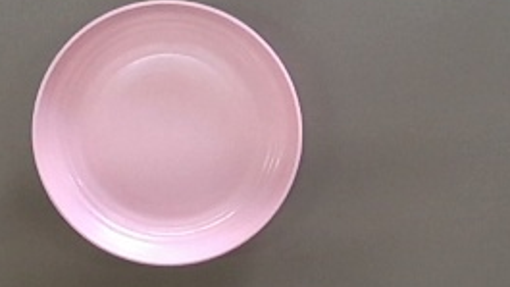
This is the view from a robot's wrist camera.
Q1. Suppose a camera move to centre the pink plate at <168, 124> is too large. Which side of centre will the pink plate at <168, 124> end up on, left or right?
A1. right

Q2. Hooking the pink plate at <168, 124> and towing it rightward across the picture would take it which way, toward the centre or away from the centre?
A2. toward the centre

